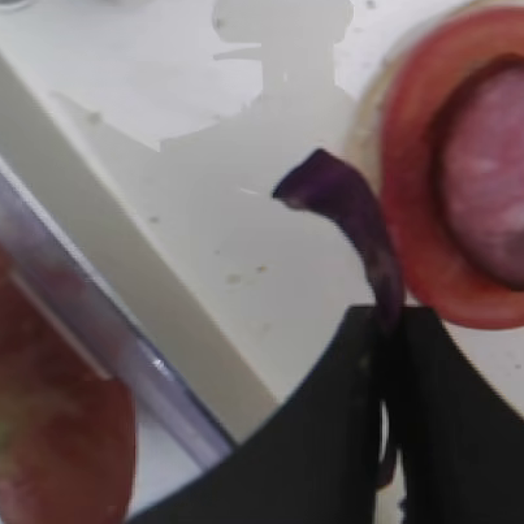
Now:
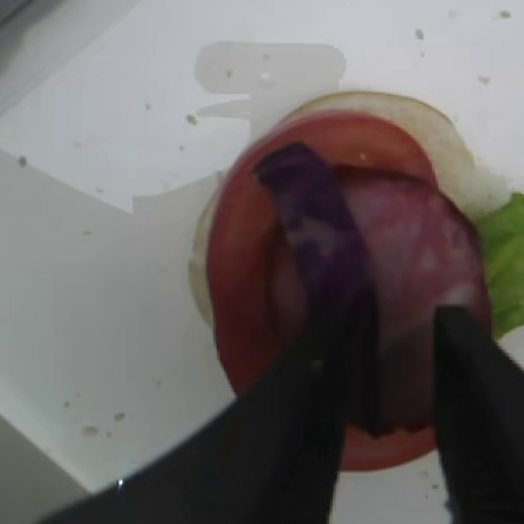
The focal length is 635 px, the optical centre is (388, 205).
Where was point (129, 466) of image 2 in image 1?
[264, 313]
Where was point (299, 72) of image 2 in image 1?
out of view
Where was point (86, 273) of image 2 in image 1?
[254, 134]
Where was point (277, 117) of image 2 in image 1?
[440, 10]
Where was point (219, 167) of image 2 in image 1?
[382, 50]
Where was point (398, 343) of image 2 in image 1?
out of view
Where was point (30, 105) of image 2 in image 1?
out of view
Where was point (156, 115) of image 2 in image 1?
out of view
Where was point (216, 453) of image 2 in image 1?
on the gripper
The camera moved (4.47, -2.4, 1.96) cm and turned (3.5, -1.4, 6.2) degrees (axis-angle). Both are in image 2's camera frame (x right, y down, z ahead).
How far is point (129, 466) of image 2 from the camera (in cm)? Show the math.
Same point in image 1: (264, 313)
Lens distortion: small
Without the rotation = (264, 313) rotated by (-3.5, 1.4, -6.2) degrees = (293, 365)
Shift in x = 293 - 129 = 164 px
Pixels from centre = 293 - 388 = -95 px
Depth = (focal length * move right - pixels from centre * move ahead) / shift = (635 * 4.47 - (-95) * 1.96) / 164 = (2838.45 - (-186.2)) / 164 = 3024.65 / 164 = 18.4 cm
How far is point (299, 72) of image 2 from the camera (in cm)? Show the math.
Same point in image 1: out of view, so can't triangulate
Estimated depth: about 17.1 cm
